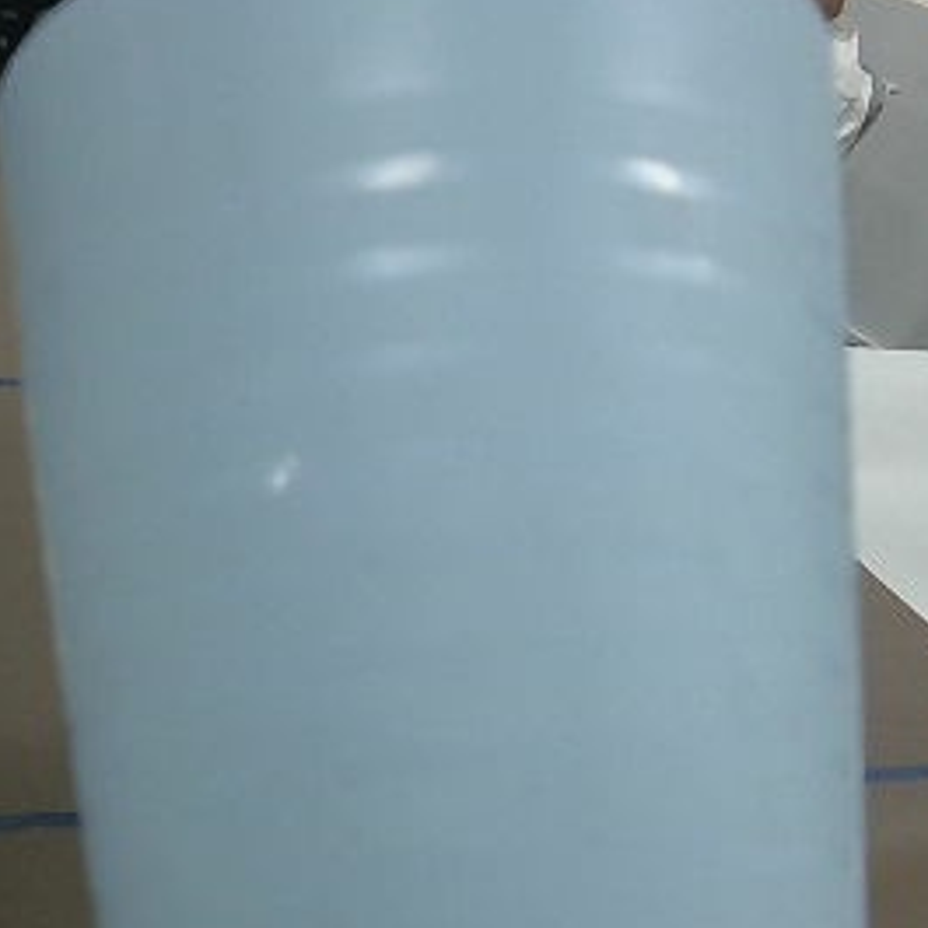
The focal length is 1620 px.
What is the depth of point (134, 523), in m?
0.129
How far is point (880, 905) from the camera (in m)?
0.672
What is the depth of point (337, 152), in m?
0.123
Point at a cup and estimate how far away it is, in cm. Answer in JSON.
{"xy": [442, 506], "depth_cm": 11.9}
